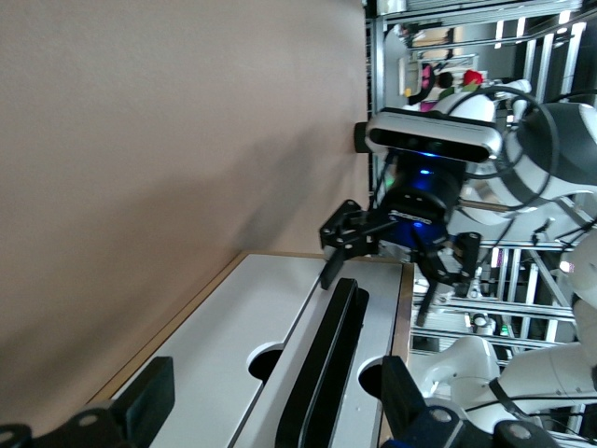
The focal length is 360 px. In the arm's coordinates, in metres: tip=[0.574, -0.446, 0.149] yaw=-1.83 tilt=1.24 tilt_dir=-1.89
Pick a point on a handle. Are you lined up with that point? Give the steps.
Handle: pixel (326, 373)
Where the gripper would land if it went straight down: (39, 325)
Gap right in the picture ≈ 0.091 m
Gap up in the picture ≈ -0.055 m
Picture right, in the arm's axes = (cos(yaw), sin(yaw)) = (cos(-1.83), sin(-1.83)) = (-0.256, -0.967)
Picture up, in the arm's axes = (-sin(yaw), cos(yaw)) = (0.967, -0.256)
Move = gap right * picture right + gap up * picture up = 0.091 * (-0.256, -0.967) + (-0.055) * (0.967, -0.256) = (-0.076, -0.074) m
Target = tip + move = (0.574, -0.446) + (-0.076, -0.074) = (0.498, -0.520) m
Length of the move = sqrt((-0.076)^2 + (-0.074)^2) = 0.106 m
Lined up (within 0.02 m)? 0.106 >= 0.02, so no
